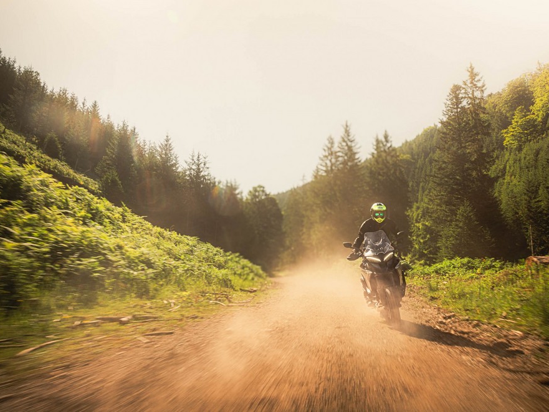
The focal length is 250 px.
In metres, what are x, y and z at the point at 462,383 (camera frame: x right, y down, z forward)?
(1.94, 1.83, 2.55)

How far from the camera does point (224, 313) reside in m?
6.62

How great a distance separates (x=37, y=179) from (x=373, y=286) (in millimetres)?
11492

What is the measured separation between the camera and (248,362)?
10.4 ft

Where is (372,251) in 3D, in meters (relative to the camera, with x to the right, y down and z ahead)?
(2.40, 1.11, 6.06)

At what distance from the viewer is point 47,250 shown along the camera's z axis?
6095 mm

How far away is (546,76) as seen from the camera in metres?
22.2

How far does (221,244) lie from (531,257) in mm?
34952

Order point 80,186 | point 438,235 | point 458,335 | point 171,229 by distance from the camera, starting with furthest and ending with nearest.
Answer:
point 438,235 → point 171,229 → point 80,186 → point 458,335

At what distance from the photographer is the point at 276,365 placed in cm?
305

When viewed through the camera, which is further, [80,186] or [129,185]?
[129,185]

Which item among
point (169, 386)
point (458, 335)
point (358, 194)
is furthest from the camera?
point (358, 194)

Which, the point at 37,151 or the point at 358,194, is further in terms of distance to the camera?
the point at 358,194

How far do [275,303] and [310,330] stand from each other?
4146 millimetres

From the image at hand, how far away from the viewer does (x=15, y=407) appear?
6.27ft

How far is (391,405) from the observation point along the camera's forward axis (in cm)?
210

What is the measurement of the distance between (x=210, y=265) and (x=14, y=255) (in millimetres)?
9959

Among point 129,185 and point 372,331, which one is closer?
point 372,331

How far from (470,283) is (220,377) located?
10.9 m

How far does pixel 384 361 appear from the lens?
3.14m

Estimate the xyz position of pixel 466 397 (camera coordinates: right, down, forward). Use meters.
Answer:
(1.76, 1.75, 2.25)

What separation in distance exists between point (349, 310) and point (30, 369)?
6360 mm

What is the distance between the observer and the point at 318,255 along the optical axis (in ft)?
138
